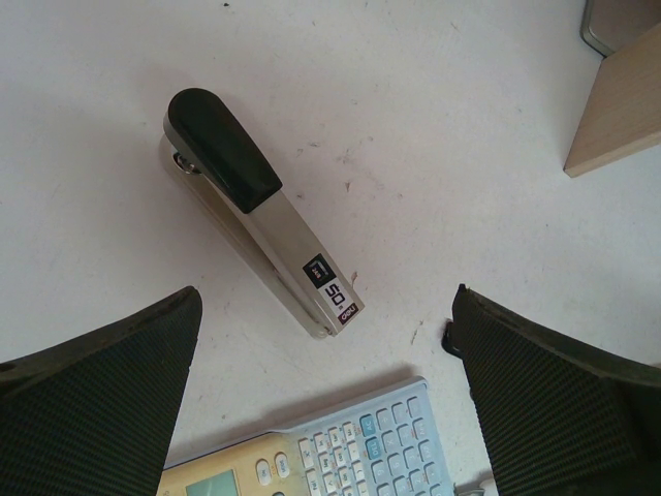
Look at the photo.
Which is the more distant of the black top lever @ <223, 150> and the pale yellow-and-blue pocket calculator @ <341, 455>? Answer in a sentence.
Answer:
That's the pale yellow-and-blue pocket calculator.
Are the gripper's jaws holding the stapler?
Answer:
No, the stapler is lying on the table, not held by the jaws.
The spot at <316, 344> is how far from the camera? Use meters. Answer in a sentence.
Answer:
I'd estimate 0.246 m.
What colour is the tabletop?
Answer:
White or pale grey
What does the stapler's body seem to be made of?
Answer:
Metal
